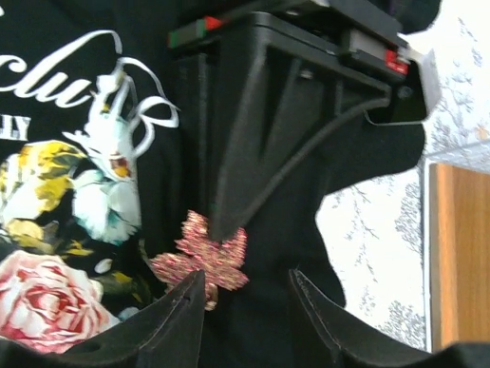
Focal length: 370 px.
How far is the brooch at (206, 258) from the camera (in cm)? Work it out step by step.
True span: about 3.6 cm
Opposite edges: (181, 238), (242, 287)
Span in pixels = sqrt((242 - 181)^2 + (287 - 238)^2) = 78 px
Depth = focal length * true span / span in pixels = 370 * 3.6 / 78 = 17.1 cm
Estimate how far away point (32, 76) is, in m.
0.171
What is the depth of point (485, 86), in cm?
35.5
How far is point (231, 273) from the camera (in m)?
0.165
